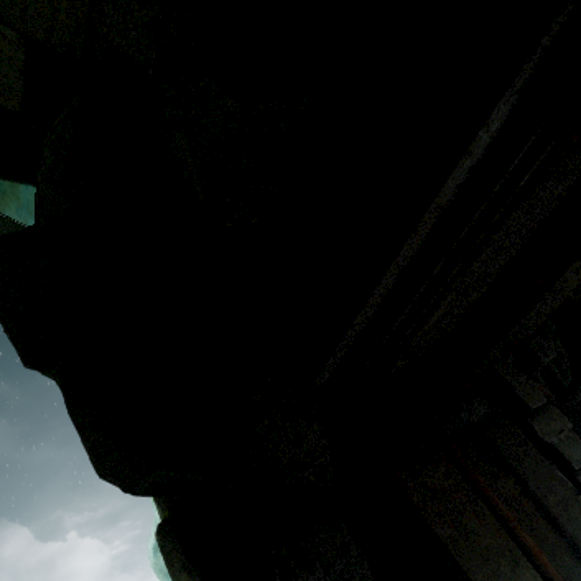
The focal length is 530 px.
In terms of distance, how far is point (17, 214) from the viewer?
19.9 ft

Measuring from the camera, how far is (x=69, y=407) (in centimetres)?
389

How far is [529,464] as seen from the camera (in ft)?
13.7

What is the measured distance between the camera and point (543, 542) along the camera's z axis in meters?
3.64
